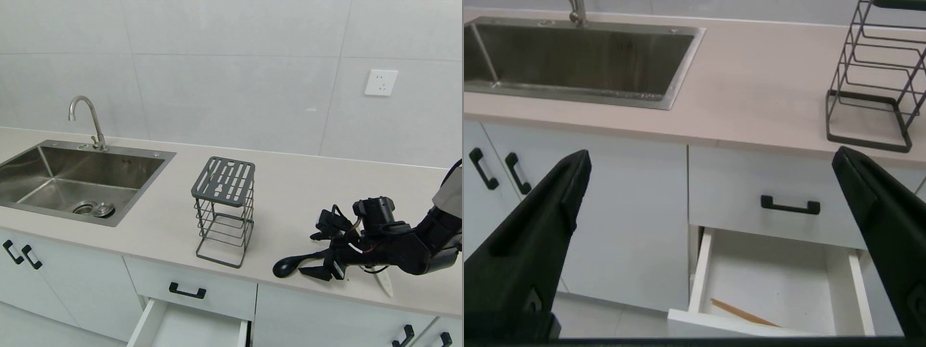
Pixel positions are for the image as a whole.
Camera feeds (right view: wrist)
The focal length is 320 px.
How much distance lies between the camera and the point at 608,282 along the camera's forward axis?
0.860 m

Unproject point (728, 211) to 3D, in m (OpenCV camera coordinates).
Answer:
(0.062, 0.073, 0.606)

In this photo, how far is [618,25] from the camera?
884mm

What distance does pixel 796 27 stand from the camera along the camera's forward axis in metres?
0.890

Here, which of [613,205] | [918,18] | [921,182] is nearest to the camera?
[921,182]

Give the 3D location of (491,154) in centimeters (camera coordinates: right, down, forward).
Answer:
(-39.6, -3.6, 61.7)

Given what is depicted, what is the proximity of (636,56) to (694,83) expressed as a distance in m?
0.333

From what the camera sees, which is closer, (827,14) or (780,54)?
(780,54)

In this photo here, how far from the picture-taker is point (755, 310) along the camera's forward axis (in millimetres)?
699

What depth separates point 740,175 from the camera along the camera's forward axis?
543mm

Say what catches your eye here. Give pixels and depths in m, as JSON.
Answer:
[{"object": "open drawer", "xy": [772, 278], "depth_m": 0.752}]

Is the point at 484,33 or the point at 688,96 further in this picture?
the point at 484,33

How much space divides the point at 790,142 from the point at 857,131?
0.379 feet

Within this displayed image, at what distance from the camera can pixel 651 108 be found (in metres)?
0.549

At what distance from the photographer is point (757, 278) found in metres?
0.751

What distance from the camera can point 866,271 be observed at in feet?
2.187

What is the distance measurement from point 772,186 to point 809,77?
0.258m

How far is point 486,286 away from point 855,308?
2.173 ft
